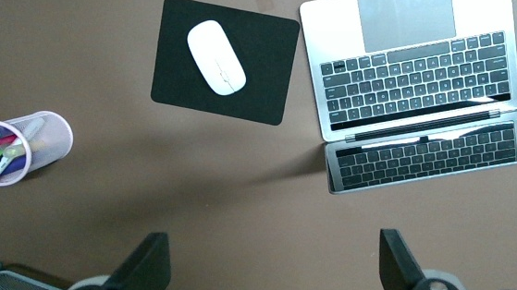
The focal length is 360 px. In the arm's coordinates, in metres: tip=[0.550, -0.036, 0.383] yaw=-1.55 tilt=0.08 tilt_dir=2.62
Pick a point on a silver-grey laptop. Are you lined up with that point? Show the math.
Silver-grey laptop: pixel (410, 60)
Going straight down, the gripper lands at: (303, 104)
Offset right in the image ≈ 0.159 m
Offset up in the image ≈ 0.064 m
Image right, in the arm's axes = (cos(yaw), sin(yaw)) = (cos(-1.55), sin(-1.55)) = (0.021, -1.000)
Image up, in the arm's axes = (-sin(yaw), cos(yaw)) = (1.000, 0.021)
Move = offset right * image right + offset up * image up = 0.159 * (0.021, -1.000) + 0.064 * (1.000, 0.021) = (0.067, -0.158) m
Goal = tip + move = (0.550, -0.036) + (0.067, -0.158) = (0.617, -0.194) m
Length of the move = sqrt(0.067^2 + (-0.158)^2) = 0.172 m
Lined up (within 0.02 m)? 0.172 >= 0.02, so no
